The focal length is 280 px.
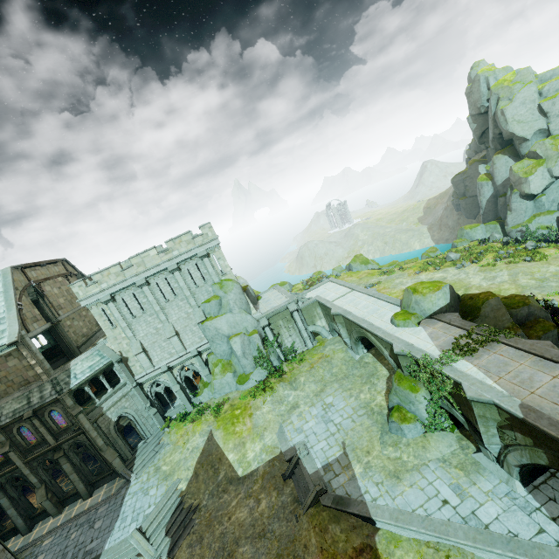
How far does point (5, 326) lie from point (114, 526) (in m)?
17.8

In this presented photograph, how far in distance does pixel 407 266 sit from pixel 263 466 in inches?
1284

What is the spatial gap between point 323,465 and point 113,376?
2507 centimetres

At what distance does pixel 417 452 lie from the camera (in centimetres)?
1616

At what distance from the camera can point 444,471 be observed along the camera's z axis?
583 inches

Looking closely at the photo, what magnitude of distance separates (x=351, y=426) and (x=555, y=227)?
35700mm

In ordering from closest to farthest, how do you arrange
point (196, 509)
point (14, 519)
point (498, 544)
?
point (498, 544) < point (196, 509) < point (14, 519)

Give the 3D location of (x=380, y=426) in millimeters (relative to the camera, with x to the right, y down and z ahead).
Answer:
(6801, 9922, 18844)

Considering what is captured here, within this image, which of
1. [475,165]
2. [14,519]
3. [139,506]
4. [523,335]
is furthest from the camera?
[475,165]

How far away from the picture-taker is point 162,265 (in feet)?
88.5

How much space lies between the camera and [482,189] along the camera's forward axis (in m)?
41.4

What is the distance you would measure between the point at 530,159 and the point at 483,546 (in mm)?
40597

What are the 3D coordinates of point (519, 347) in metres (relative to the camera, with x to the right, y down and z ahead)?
(11.83, 3.34, 13.79)

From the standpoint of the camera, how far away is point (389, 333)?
19.4 metres

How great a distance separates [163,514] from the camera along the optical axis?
19797 mm

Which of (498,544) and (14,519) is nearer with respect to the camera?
(498,544)

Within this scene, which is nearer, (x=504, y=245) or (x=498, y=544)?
(x=498, y=544)

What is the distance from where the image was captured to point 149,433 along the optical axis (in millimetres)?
27828

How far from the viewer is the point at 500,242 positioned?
36.2m

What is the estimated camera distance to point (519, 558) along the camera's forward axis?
10945 millimetres

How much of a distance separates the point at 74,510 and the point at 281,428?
18782mm

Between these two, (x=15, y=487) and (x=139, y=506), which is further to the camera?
(x=15, y=487)

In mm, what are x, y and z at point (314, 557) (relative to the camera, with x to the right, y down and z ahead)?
(1832, 14409, 14477)
